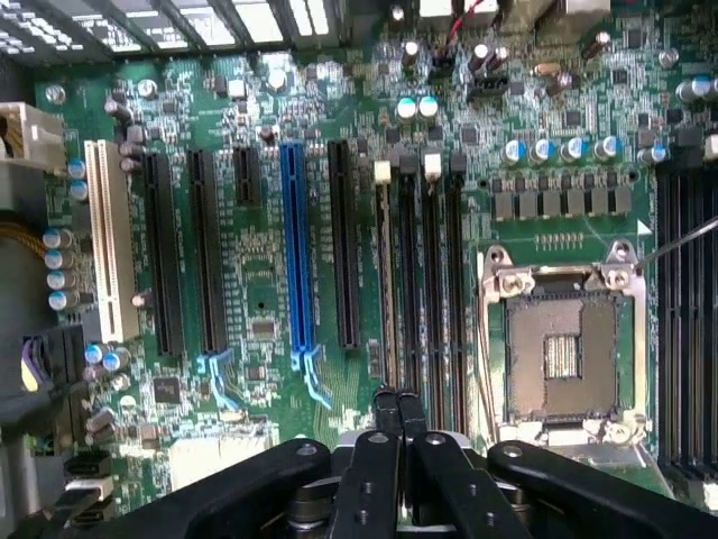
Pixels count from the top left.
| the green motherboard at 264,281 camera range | 201 mm |
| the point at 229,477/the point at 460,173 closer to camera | the point at 229,477 |
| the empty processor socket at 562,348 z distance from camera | 198 mm |
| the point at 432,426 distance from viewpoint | 200 mm |
